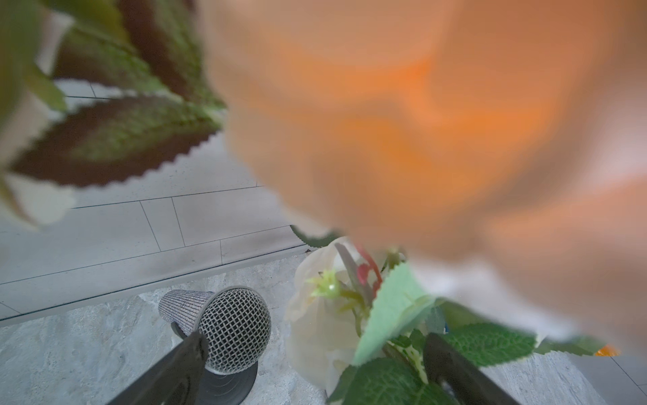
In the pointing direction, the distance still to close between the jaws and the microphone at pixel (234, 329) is 3.4 cm.
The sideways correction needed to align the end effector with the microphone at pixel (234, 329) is 5.2 cm left.
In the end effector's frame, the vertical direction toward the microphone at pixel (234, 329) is down.
